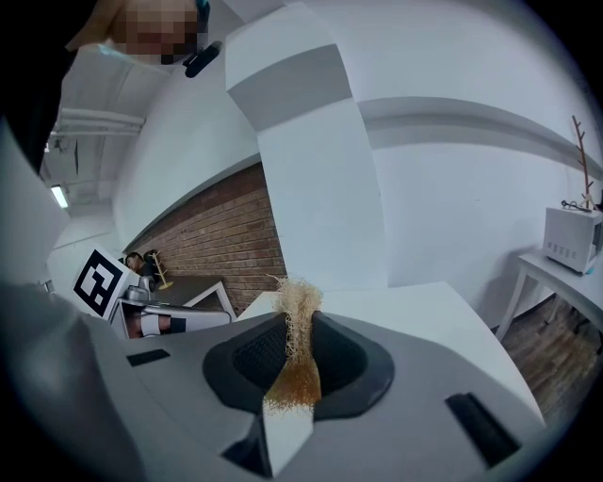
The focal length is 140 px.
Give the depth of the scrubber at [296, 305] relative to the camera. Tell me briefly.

9.5 centimeters, roughly.

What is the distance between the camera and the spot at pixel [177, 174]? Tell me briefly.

Maybe 74.9 centimeters.

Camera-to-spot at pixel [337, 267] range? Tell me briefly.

I'd say 53.0 centimeters.

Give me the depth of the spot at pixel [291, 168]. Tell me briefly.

About 49.1 centimeters from the camera.

